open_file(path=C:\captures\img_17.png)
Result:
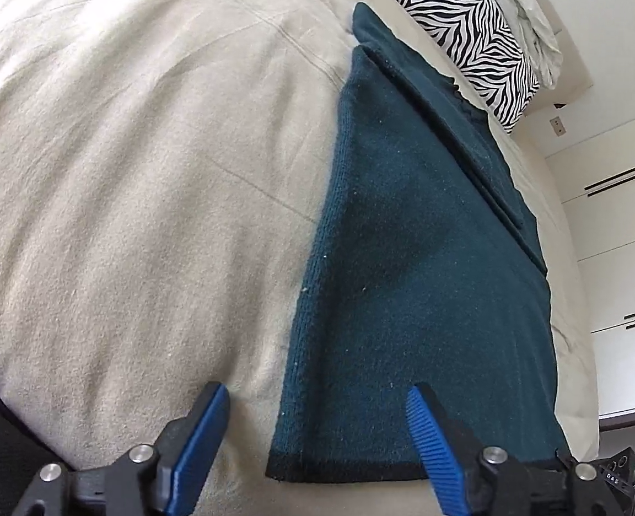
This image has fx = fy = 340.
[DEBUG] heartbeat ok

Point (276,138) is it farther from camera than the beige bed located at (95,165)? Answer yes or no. Yes.
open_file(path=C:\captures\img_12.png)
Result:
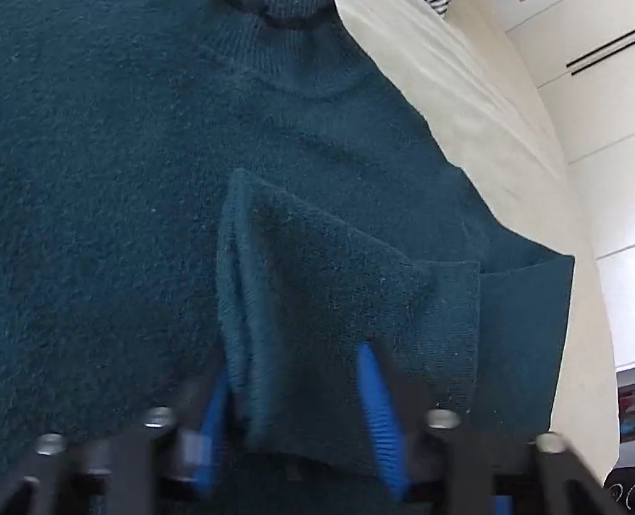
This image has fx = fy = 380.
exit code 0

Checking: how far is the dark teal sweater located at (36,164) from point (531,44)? 2.181 meters.
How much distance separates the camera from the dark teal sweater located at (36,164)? 0.087 meters.
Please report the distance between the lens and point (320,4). 0.184 meters.
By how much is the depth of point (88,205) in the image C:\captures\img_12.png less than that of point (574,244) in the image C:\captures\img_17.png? 1.543 meters.
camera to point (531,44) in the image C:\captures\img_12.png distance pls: 1.545 meters.
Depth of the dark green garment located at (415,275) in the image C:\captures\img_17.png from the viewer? 0.198 meters.
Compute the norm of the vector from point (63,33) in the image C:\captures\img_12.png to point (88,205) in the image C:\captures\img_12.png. 0.071 meters.
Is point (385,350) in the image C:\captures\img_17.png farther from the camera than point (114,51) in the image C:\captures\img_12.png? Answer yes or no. Yes.
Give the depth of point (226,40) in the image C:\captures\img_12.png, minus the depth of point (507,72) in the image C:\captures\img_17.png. -0.579 meters.
